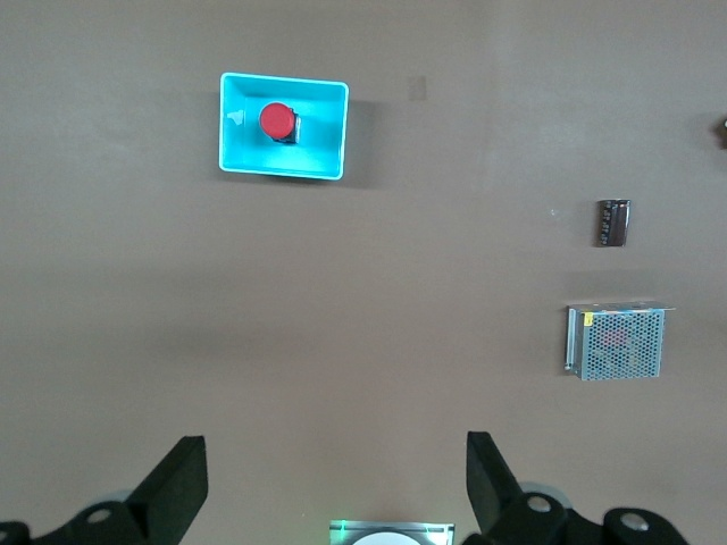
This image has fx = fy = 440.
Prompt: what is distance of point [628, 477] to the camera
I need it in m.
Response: ~0.670 m.

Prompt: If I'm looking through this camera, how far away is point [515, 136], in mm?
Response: ~571 mm.

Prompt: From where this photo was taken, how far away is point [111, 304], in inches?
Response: ~23.9 in.

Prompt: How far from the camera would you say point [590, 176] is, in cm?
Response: ~58.2 cm.

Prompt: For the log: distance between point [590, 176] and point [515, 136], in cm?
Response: ~11.5 cm.

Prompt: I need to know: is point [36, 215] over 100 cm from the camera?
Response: No.

